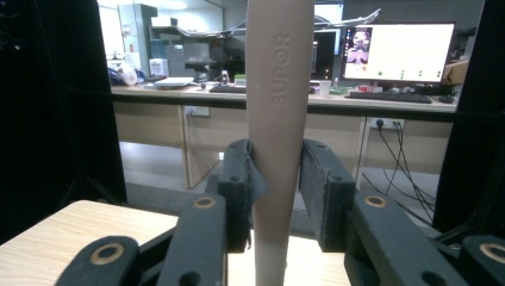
the lit monitor at (397, 50) width estimate = 0.34 m
